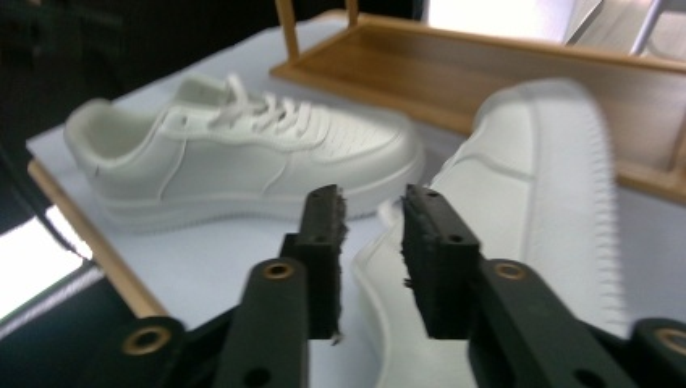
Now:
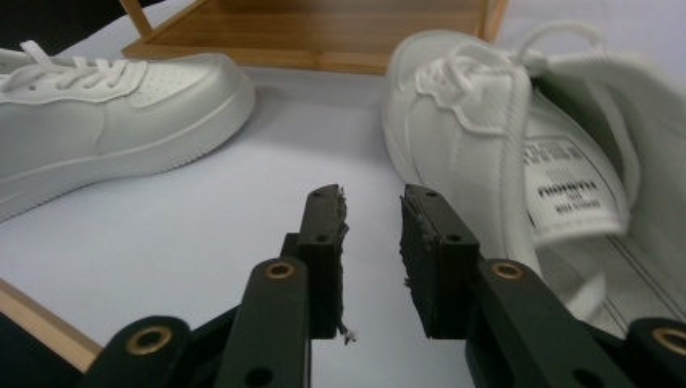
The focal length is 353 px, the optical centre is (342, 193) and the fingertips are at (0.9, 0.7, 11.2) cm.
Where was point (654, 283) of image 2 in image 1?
out of view
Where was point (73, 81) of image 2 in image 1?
[266, 125]
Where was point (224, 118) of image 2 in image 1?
[395, 185]
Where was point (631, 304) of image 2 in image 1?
out of view
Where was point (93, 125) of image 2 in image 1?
[272, 170]
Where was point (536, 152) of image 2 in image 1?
out of view
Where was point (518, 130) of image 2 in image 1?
out of view
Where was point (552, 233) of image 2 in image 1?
out of view
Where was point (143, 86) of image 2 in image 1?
[327, 141]
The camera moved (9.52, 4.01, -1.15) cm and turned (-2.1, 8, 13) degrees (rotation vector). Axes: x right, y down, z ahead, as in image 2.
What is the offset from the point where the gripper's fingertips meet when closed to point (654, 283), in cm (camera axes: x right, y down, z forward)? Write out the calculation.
Match in image 1: out of view, so can't triangulate
Depth by eye ≈ 15.8 cm
Right of the camera ≈ 14.1 cm
Down from the camera ≈ 4.1 cm
Offset = (right, down, depth) − fingertips = (14.1, 4.1, 15.8) − (0.9, 0.7, 11.2) = (13.2, 3.4, 4.6) cm
Between the fingers? no
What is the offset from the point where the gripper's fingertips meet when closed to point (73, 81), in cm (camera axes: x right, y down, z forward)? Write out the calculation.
Match in image 1: (266, 125)
Lens distortion: small
Corrected for the turn = (266, 125) rotated by (2.1, -8, -13) degrees = (196, 134)
Disparity in x = 196 − 73 = 123 px
Pixels from centre = 196 − 342 = -146 px
Depth = (focal length × move right − pixels from centre × move ahead) / disparity = (353 × 9.52 − (-146) × (-1.15)) / 123 = (3360.56 − 167.9) / 123 = 3192.66 / 123 = 26.0 cm
Right of the camera ≈ -20.1 cm
Down from the camera ≈ -8.3 cm
Offset = (right, down, depth) − fingertips = (-20.1, -8.3, 26.0) − (0.9, 0.7, 11.2) = (-21.0, -9.0, 14.8) cm
Between the fingers? no
